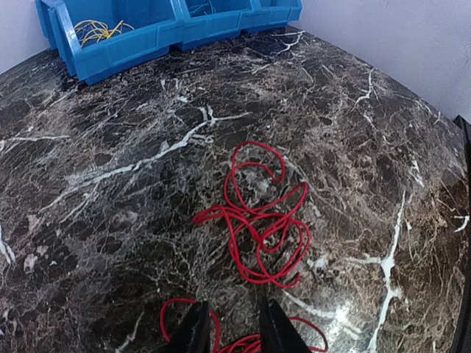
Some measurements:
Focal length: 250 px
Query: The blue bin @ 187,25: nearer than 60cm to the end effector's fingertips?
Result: Yep
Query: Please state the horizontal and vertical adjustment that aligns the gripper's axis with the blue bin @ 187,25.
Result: Left: 6.1cm / up: 15.5cm
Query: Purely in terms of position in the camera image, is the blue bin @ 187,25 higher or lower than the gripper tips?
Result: Higher
